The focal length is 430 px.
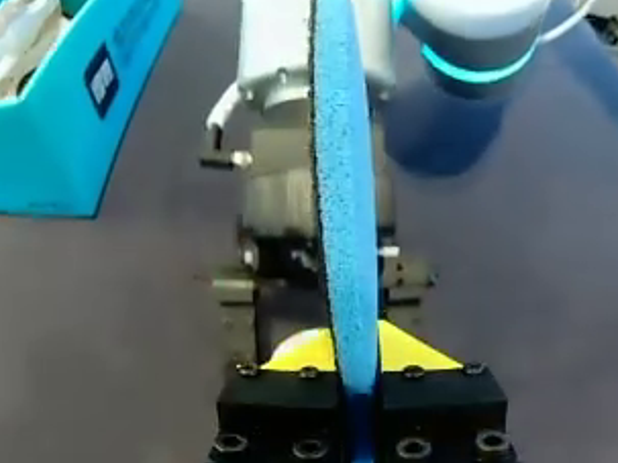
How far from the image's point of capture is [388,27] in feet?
0.760

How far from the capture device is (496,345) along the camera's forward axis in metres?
0.294

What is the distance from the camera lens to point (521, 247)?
0.336 meters

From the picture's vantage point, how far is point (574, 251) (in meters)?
0.330

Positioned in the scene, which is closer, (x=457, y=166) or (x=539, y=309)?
(x=539, y=309)

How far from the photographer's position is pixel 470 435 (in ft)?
0.254

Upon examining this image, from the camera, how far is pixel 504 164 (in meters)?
0.384

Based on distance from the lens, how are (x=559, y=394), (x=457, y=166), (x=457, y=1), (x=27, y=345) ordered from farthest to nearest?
(x=457, y=166)
(x=27, y=345)
(x=559, y=394)
(x=457, y=1)

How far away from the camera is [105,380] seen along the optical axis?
28.8 cm

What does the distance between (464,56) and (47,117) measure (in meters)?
0.308

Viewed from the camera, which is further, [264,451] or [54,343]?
[54,343]

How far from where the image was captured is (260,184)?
6.90 inches

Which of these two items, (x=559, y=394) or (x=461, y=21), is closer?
(x=461, y=21)

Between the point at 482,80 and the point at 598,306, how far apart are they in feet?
0.704

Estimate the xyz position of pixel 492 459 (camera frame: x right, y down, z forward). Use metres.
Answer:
(0.033, 0.045, 0.069)

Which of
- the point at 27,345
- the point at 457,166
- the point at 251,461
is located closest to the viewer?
the point at 251,461

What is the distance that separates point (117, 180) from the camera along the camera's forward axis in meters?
0.385

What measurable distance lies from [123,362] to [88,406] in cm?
4.8

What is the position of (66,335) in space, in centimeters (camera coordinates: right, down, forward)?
(-19.7, 9.1, 30.5)

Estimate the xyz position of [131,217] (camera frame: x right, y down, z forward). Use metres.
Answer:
(-0.158, -0.008, 0.363)

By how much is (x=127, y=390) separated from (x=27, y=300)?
127 mm

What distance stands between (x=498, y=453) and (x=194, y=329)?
0.894 ft

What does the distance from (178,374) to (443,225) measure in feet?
0.794
